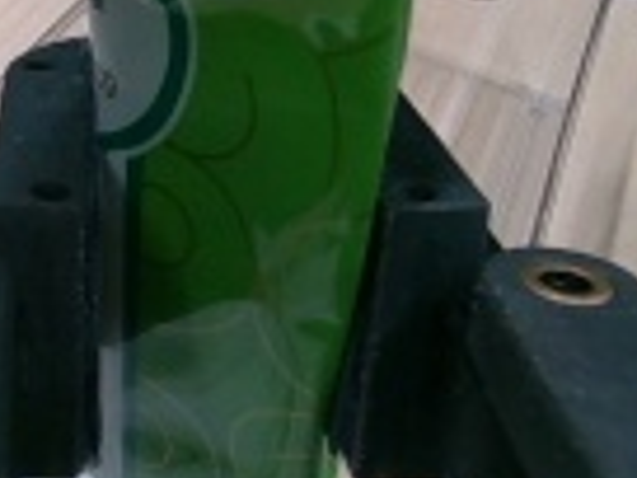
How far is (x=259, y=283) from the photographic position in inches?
3.31

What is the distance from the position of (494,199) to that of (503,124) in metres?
0.047

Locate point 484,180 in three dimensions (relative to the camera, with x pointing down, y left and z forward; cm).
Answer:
(-2.4, -6.3, 41.8)

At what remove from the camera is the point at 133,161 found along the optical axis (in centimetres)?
7.7

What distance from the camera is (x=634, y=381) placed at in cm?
7.2

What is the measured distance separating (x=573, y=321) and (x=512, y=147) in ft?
1.199

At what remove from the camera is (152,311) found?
8.6 cm

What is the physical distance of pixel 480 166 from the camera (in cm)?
42.3

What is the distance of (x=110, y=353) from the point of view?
0.089 metres

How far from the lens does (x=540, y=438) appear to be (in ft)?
0.231

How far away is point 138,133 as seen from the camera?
76mm

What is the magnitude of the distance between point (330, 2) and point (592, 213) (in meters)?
0.368

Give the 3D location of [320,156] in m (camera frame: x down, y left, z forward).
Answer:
(-0.006, 0.000, 0.077)

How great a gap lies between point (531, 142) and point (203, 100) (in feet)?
1.243

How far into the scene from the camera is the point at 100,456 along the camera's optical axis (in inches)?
3.81

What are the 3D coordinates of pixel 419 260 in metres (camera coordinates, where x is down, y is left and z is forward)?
(0.002, -0.008, 0.086)

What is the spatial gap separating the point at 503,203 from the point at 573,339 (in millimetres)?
340
